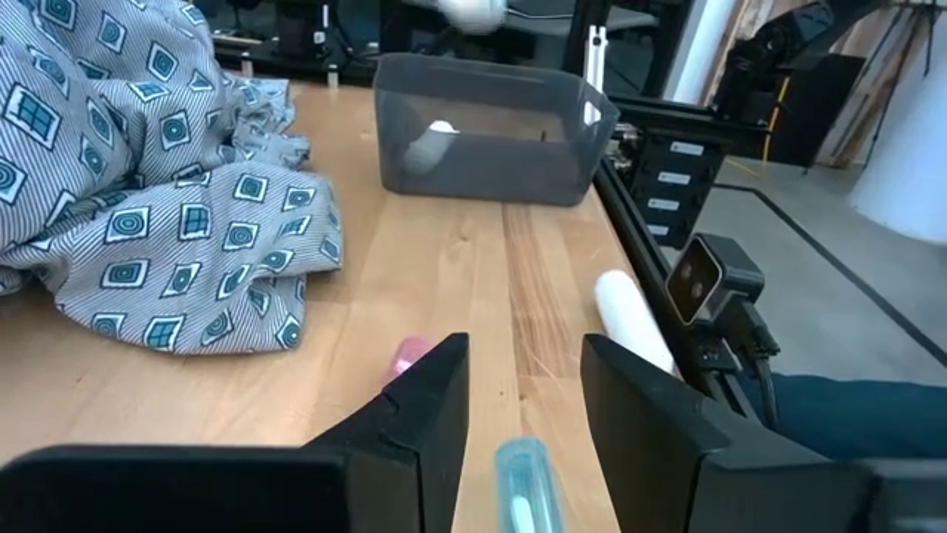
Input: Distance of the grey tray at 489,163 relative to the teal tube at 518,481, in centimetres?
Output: 23.4 cm
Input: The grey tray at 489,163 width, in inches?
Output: 6.5 in
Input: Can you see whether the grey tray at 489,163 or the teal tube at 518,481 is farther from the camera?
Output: the grey tray
